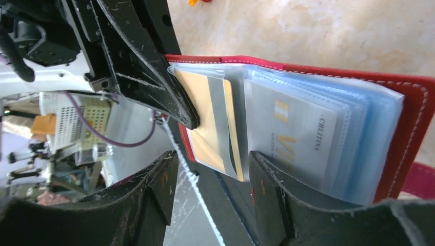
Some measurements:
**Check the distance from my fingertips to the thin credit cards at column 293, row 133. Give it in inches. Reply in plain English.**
The separation between the fingertips and the thin credit cards at column 293, row 133 measures 2.2in.

